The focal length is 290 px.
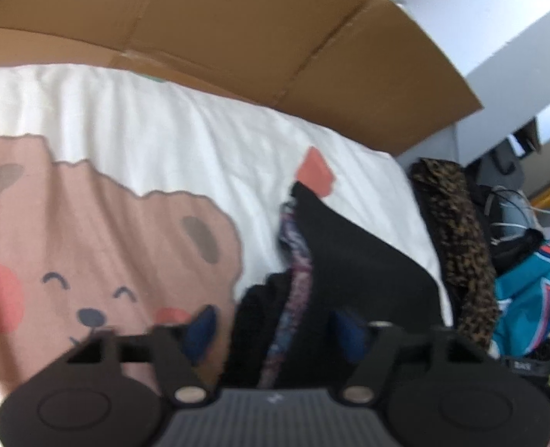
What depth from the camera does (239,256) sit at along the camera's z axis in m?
0.19

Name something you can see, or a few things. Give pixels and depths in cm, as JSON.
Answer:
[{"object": "bed", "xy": [161, 124], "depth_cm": 21.4}]

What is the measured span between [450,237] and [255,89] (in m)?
0.34

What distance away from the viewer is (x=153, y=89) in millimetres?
228

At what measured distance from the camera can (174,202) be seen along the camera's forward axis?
18.5cm

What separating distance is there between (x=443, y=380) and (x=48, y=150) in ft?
0.75

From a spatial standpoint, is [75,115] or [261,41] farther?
[261,41]

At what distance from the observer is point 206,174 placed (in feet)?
0.70

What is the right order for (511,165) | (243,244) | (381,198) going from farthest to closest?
(511,165) > (381,198) > (243,244)

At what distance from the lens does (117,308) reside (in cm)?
13.0

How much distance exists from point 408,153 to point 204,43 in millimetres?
370

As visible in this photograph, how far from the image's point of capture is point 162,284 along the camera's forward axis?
0.15 metres

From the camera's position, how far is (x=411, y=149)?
45.3 cm

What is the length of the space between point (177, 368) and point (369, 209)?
0.987ft

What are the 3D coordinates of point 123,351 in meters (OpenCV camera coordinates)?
(-0.052, 0.043, 0.082)

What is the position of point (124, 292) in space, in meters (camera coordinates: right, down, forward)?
(-0.080, 0.035, 0.136)

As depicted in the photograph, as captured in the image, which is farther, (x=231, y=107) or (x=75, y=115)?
(x=231, y=107)

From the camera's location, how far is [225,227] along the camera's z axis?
7.85 inches
